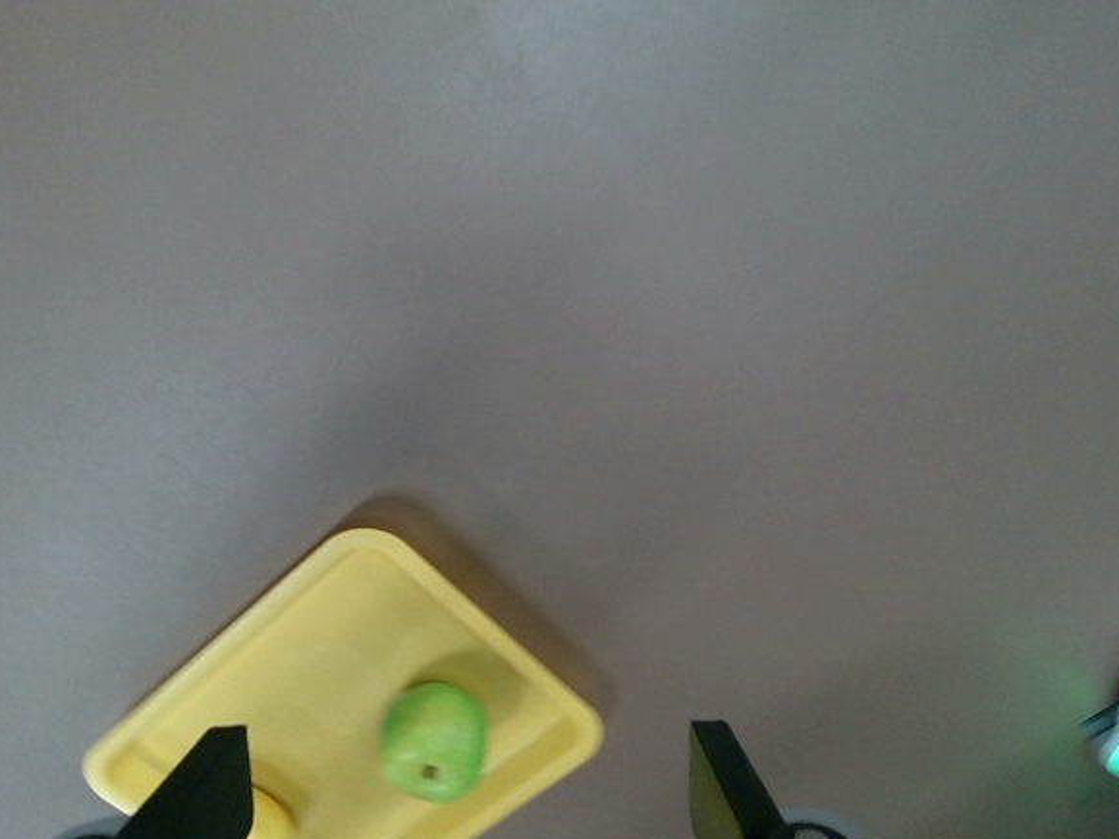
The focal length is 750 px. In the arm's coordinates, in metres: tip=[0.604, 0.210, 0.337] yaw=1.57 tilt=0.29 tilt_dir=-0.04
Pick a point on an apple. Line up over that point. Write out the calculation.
Apple: pixel (431, 741)
Where the gripper would land: (501, 349)
Error right in the image ≈ -0.054 m
Error up in the image ≈ -0.261 m
Image right, in the arm's axes = (cos(yaw), sin(yaw)) = (cos(1.57), sin(1.57)) = (0.001, 1.000)
Image up, in the arm's axes = (-sin(yaw), cos(yaw)) = (-1.000, 0.001)
Move = error right * image right + error up * image up = -0.054 * (0.001, 1.000) + (-0.261) * (-1.000, 0.001) = (0.261, -0.054) m
Target = tip + move = (0.604, 0.210) + (0.261, -0.054) = (0.865, 0.156) m
Distance to move = sqrt(0.261^2 + (-0.054)^2) = 0.267 m
Lined up already (within 0.02 m)? 0.267 >= 0.02, so no
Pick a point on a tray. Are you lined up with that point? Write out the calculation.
Tray: pixel (313, 656)
Where the gripper would land: (501, 349)
Error right in the image ≈ -0.148 m
Error up in the image ≈ -0.235 m
Image right, in the arm's axes = (cos(yaw), sin(yaw)) = (cos(1.57), sin(1.57)) = (0.001, 1.000)
Image up, in the arm's axes = (-sin(yaw), cos(yaw)) = (-1.000, 0.001)
Move = error right * image right + error up * image up = -0.148 * (0.001, 1.000) + (-0.235) * (-1.000, 0.001) = (0.235, -0.148) m
Target = tip + move = (0.604, 0.210) + (0.235, -0.148) = (0.839, 0.062) m
Distance to move = sqrt(0.235^2 + (-0.148)^2) = 0.278 m
Lined up (within 0.02 m)? 0.278 >= 0.02, so no
